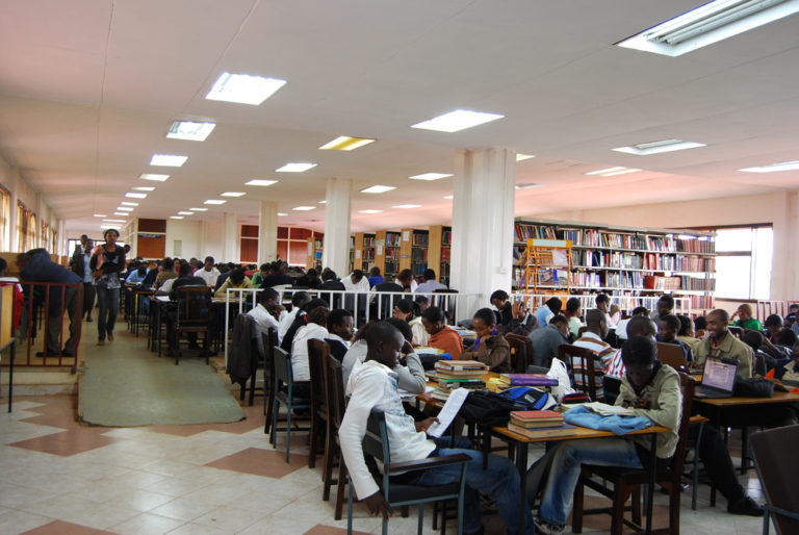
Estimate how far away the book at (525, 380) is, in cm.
370.3
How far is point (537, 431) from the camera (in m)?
2.793
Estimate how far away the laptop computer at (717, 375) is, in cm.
392.2
